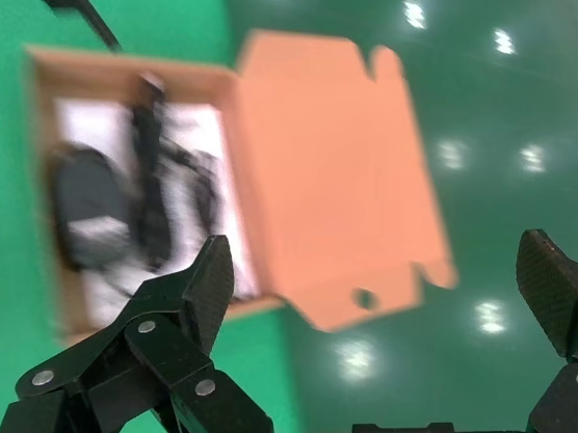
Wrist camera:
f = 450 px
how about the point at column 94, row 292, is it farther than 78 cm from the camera No
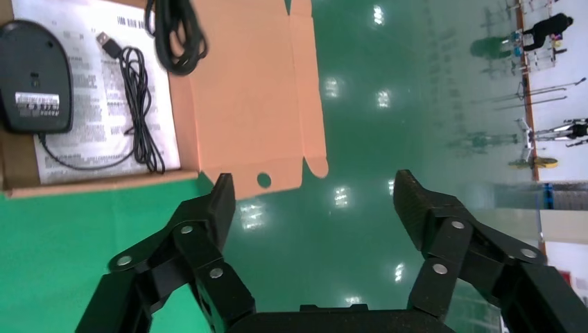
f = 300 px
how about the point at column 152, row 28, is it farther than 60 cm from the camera No
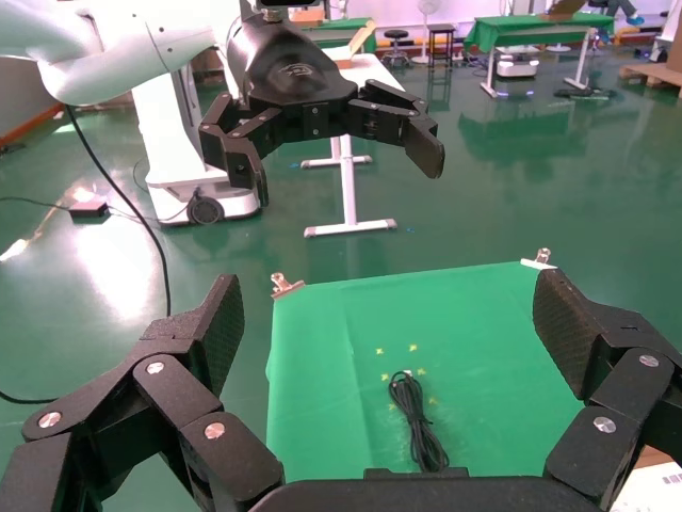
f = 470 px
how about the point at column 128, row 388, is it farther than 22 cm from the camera No
